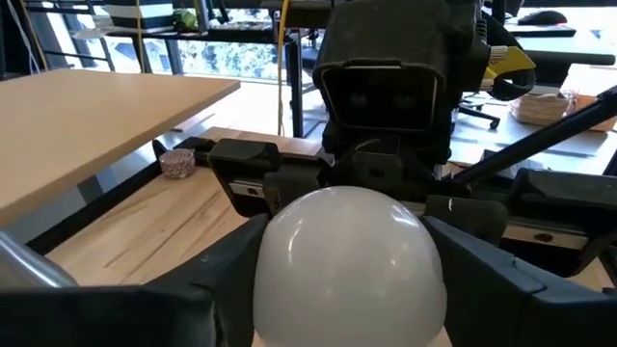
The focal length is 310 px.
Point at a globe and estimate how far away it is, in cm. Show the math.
Location: (348, 262)
Opposite edges: (256, 266), (441, 266)
Span in the image = 441 - 256 = 185 px
Actual span ≈ 5.2 cm
Depth = focal length * actual span / span in the image = 310 * 5.2 / 185 = 8.7 cm
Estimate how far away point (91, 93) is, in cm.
82.8
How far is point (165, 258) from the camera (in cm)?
42.0
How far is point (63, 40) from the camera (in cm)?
351.0
